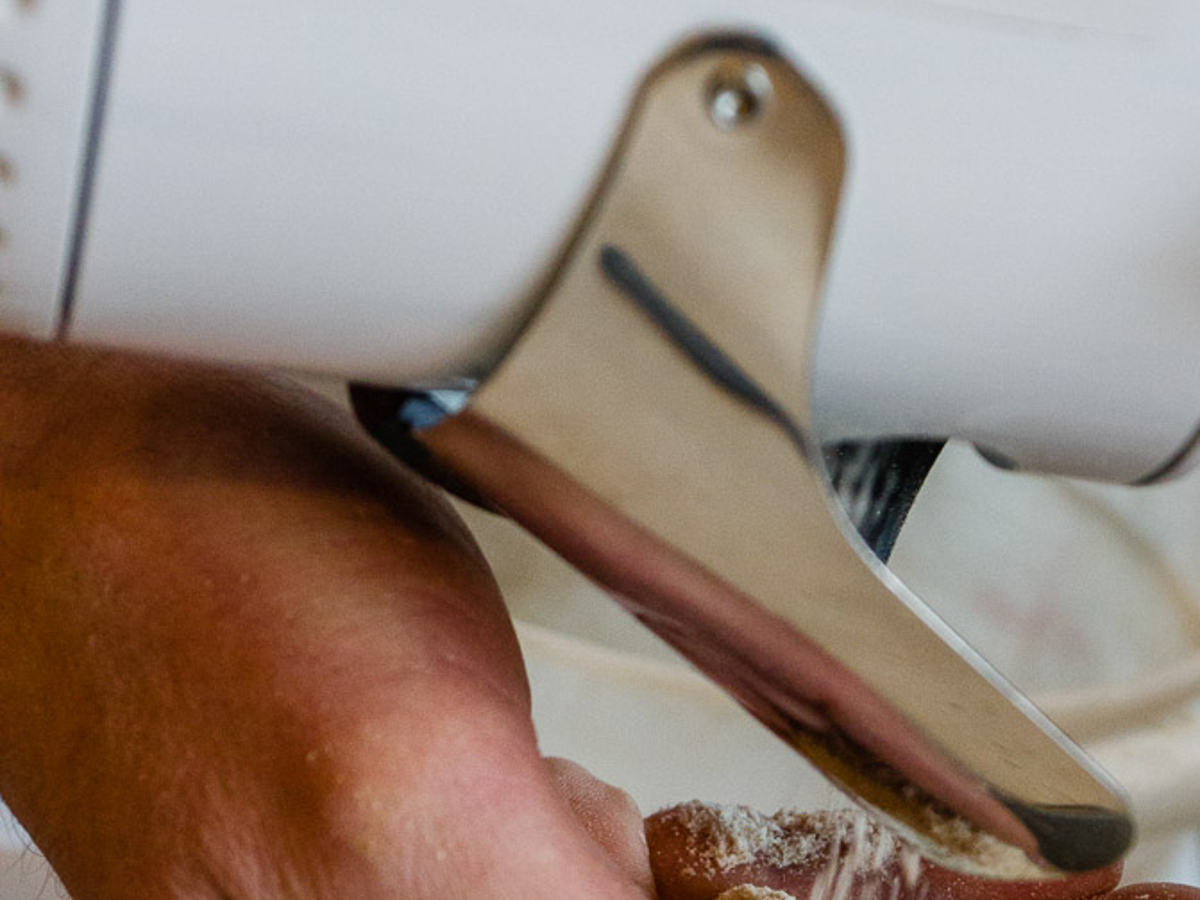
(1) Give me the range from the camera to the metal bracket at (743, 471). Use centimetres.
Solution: 39.4
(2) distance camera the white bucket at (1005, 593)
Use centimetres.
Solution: 77.8
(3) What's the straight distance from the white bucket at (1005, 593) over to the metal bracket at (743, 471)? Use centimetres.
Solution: 38.8
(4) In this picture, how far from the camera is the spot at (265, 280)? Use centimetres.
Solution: 38.0
